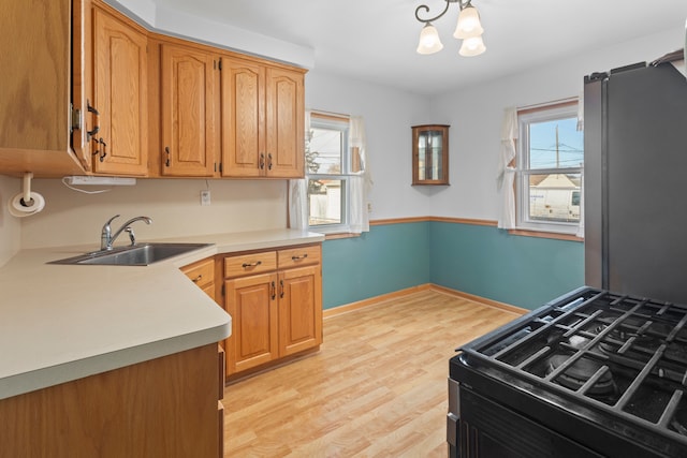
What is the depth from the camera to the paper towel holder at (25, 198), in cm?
180.9
